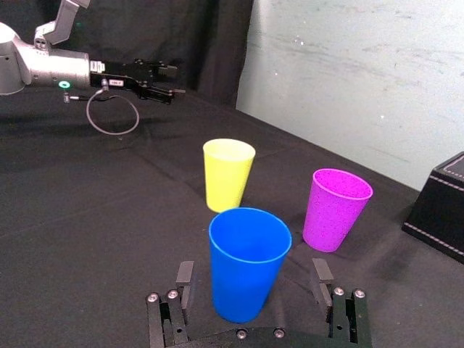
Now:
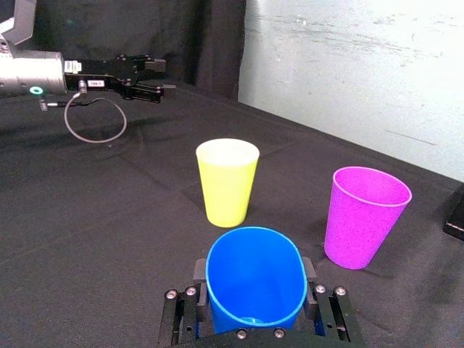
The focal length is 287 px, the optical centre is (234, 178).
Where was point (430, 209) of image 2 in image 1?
[394, 212]
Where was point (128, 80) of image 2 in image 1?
[145, 83]
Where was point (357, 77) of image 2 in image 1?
[345, 96]
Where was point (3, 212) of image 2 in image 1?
[31, 186]
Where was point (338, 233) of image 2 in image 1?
[314, 220]
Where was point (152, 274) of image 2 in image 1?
[161, 243]
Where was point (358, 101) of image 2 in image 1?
[345, 118]
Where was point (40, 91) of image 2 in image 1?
[67, 85]
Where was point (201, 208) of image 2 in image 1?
[201, 196]
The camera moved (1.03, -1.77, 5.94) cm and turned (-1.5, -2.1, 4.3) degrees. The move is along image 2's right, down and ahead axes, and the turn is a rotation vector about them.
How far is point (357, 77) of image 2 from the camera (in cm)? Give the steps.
In image 1: (345, 96)
Lens distortion: small
Without the rotation = (345, 96) rotated by (1.5, 2.1, -4.3) degrees = (351, 78)
Parallax in x = 351 - 357 = -6 px, too small to triangulate
Estimated depth ~ 74.2 cm
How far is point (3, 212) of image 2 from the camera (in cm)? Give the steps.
In image 1: (31, 186)
Lens distortion: small
Without the rotation = (31, 186) rotated by (1.5, 2.1, -4.3) degrees = (47, 193)
Parallax in x = 47 - 3 = 44 px
Pixels from centre = 47 - 234 = -187 px
Depth = (focal length * move right - pixels from centre * move ahead) / parallax = (287 * 1.03 - (-187) * 5.94) / 44 = (295.61 - (-1110.78)) / 44 = 1406.39 / 44 = 32.0 cm
